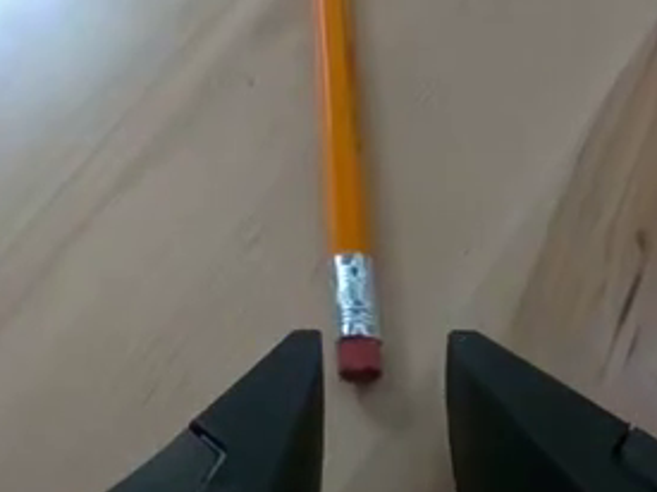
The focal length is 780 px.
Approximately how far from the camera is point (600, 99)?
0.14 meters

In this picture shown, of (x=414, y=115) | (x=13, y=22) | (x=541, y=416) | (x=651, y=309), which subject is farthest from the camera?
(x=13, y=22)

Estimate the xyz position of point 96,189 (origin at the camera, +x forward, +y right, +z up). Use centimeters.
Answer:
(14.2, -4.3, 1.0)

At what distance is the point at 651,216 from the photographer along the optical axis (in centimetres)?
12.7

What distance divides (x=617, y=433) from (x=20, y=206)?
0.11 meters

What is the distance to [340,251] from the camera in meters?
0.13

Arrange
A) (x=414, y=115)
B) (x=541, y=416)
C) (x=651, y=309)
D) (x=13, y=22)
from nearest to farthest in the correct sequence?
(x=541, y=416) → (x=651, y=309) → (x=414, y=115) → (x=13, y=22)

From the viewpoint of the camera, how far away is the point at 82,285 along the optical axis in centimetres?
13.2

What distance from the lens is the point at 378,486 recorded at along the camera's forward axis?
111mm

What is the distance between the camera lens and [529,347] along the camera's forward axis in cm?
11.9

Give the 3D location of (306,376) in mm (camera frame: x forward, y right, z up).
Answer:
(89, -2, -15)

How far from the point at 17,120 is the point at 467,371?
0.11 metres

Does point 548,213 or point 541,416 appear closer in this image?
point 541,416

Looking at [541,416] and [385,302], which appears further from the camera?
[385,302]

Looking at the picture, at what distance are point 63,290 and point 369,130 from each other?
61 millimetres

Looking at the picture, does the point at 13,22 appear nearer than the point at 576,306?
No

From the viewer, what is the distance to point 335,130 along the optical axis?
0.463 ft

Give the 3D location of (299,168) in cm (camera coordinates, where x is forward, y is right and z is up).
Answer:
(13.9, -0.5, 1.4)

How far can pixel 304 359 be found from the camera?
0.309 feet

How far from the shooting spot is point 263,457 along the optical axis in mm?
69

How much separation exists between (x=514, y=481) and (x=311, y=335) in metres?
0.04

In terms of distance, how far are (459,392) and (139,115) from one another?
0.09 m
